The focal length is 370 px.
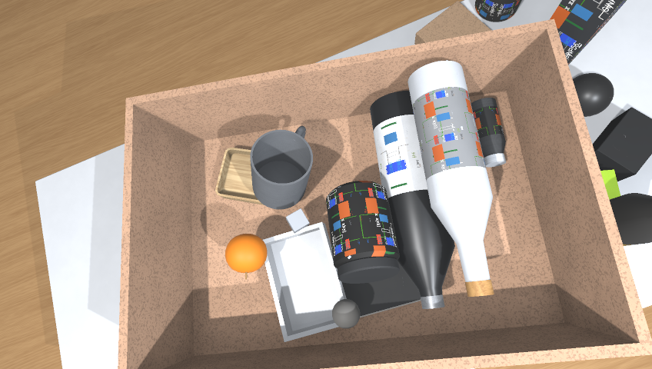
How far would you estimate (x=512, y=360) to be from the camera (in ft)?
1.30

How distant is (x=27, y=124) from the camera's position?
65.24 inches

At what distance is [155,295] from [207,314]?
0.12m

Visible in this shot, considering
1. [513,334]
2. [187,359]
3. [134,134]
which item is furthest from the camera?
[187,359]

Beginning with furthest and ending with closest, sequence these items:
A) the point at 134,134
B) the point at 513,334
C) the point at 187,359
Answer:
the point at 187,359 → the point at 134,134 → the point at 513,334

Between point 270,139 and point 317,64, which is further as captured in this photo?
point 270,139

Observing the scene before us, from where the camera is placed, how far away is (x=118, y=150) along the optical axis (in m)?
0.73

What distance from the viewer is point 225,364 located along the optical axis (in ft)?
1.67

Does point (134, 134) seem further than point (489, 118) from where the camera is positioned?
No

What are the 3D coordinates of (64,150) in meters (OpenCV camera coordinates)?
(-1.116, -0.146, 1.594)

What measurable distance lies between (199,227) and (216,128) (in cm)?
17.8

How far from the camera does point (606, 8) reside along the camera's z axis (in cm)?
43.4

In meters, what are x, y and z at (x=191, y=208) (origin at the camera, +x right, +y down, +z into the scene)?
(-0.243, 0.044, 0.676)

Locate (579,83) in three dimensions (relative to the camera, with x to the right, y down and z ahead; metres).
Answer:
(0.385, -0.154, 0.566)

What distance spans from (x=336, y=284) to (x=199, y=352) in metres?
0.26

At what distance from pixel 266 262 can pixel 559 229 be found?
0.42 meters

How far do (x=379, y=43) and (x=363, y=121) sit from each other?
16.1 centimetres

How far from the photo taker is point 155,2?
170.5 cm

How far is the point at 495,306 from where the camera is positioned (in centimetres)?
56.2

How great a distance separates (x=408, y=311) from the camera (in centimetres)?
57.9

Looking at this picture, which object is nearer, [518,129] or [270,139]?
[270,139]

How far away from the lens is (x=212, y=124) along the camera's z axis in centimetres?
64.1

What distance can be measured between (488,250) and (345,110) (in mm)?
325
